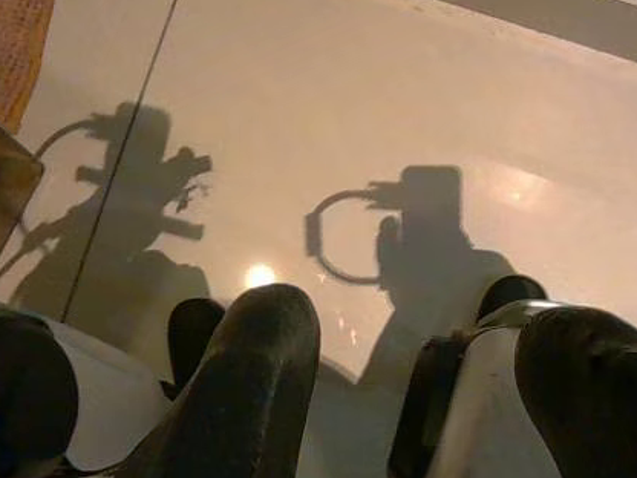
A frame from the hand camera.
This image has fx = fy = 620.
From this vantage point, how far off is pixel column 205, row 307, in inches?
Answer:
25.5 in.
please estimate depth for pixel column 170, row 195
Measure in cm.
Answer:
67.1 cm.
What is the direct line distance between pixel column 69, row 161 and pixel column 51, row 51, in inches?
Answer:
4.8 in.
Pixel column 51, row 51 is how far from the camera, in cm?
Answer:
71.1 cm.
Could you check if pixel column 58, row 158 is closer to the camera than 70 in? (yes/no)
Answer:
Yes.
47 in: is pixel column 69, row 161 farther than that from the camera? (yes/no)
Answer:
No.
